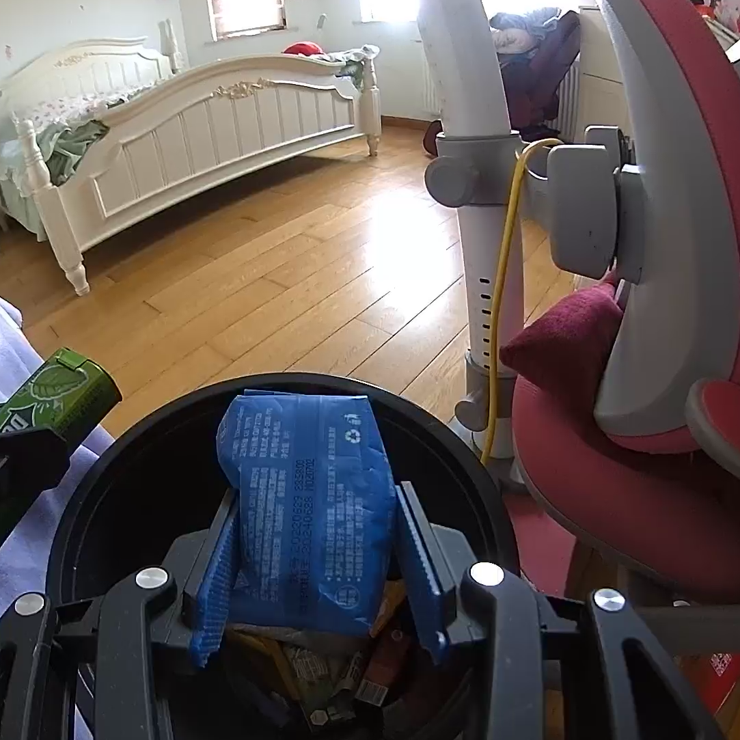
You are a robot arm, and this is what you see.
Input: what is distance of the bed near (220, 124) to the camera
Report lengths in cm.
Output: 149.4 centimeters.
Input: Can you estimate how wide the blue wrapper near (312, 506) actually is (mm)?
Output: My estimate is 41 millimeters.
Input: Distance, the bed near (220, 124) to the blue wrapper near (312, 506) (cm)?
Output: roughly 188.1 centimeters
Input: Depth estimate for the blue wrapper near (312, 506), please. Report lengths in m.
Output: It's 0.106 meters away.
